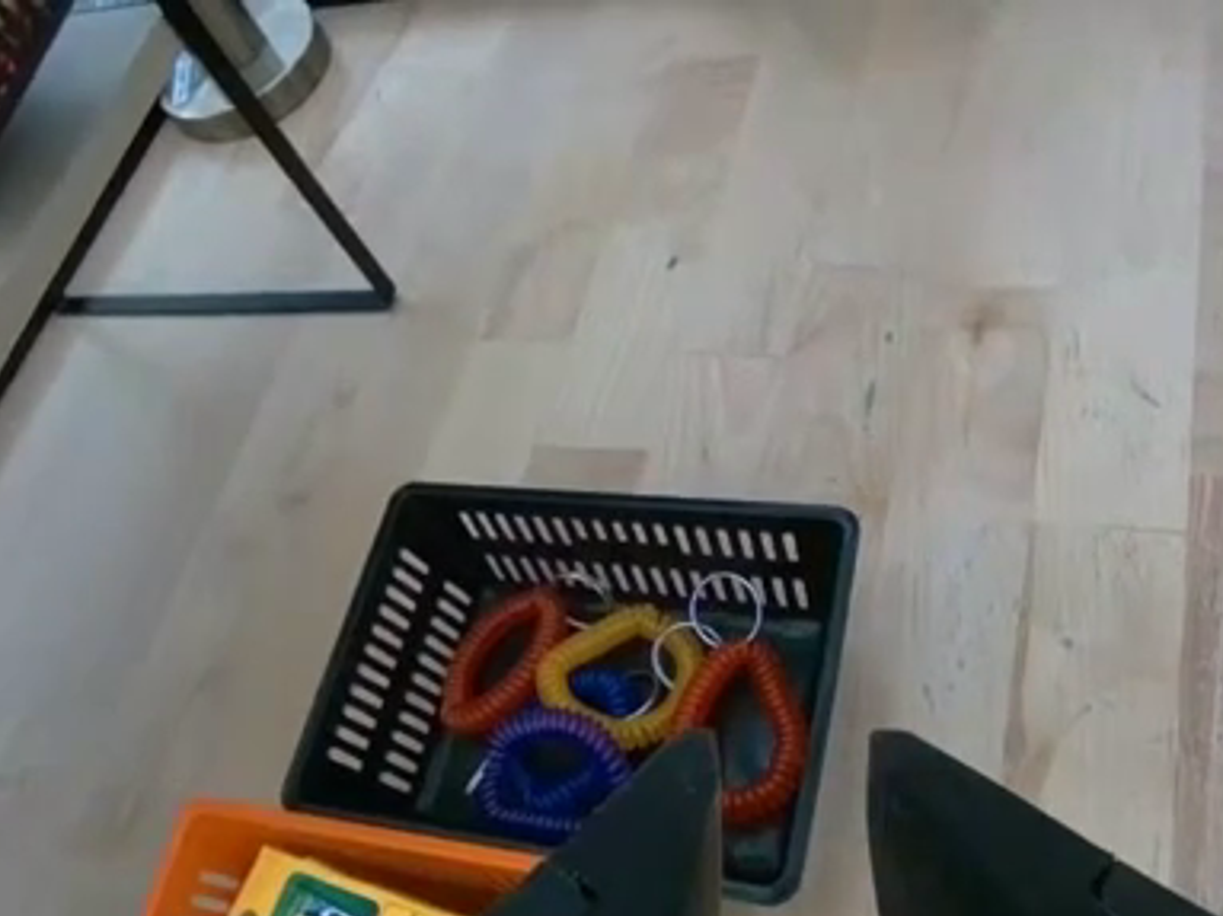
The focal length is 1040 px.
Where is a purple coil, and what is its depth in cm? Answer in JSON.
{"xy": [538, 809], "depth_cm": 32.1}
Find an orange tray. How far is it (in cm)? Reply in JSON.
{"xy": [461, 876], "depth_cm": 28.1}
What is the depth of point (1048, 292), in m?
0.377
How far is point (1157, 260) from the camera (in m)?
0.371
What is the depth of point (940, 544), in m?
0.344
